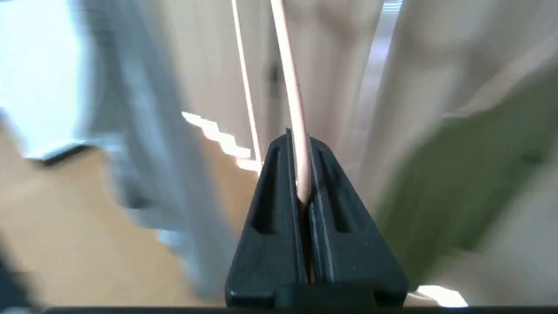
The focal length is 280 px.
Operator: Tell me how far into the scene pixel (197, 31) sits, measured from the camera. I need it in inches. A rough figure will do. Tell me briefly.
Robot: The z-distance from the camera to pixel (197, 31) is 46 inches.
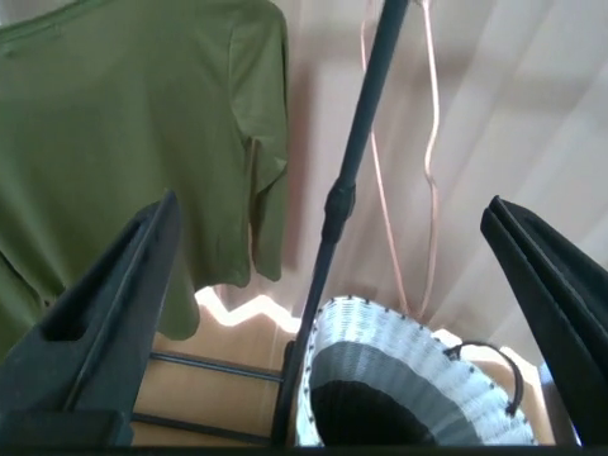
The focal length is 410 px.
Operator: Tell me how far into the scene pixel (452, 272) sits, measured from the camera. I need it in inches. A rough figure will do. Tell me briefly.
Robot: The z-distance from the camera to pixel (452, 272) is 42 inches.
